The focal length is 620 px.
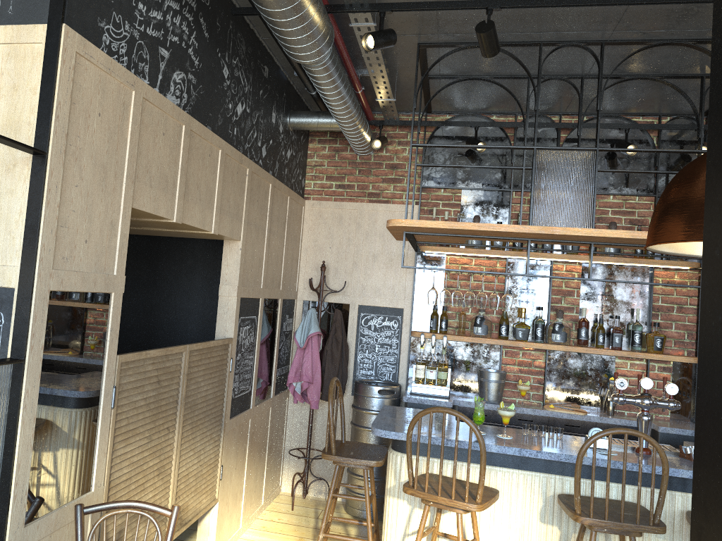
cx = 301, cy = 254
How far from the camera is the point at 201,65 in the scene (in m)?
3.17

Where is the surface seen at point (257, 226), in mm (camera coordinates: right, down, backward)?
(-301, -190, -4212)

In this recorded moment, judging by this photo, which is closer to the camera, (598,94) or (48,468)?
(48,468)

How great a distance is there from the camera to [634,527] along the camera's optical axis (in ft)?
9.49

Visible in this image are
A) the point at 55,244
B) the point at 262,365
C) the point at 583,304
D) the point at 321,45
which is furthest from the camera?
the point at 583,304

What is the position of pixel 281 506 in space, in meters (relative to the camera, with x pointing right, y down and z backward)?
(-0.16, 2.01, -4.94)

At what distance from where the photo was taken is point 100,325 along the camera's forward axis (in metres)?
2.38

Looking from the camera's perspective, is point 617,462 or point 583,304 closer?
point 617,462

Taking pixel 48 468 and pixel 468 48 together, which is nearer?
pixel 48 468

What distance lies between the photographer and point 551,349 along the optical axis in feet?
15.6

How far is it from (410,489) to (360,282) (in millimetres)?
2353

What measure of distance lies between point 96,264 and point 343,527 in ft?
10.5

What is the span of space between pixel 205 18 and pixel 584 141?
130 inches

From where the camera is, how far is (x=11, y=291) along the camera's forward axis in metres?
2.01

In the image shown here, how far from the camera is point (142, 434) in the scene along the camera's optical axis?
9.13 feet

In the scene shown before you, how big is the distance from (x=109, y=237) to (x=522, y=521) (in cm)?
267

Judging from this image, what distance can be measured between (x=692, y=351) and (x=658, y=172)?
1.55 m

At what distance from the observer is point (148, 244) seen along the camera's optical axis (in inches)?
203

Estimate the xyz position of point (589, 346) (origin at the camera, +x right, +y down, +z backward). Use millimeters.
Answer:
(2252, 718, -4858)

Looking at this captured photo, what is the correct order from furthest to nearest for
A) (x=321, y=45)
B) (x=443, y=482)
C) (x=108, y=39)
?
(x=443, y=482)
(x=321, y=45)
(x=108, y=39)

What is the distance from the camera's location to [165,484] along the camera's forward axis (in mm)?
3061

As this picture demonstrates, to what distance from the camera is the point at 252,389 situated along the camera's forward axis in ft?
14.2

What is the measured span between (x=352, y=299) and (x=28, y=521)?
3563 millimetres
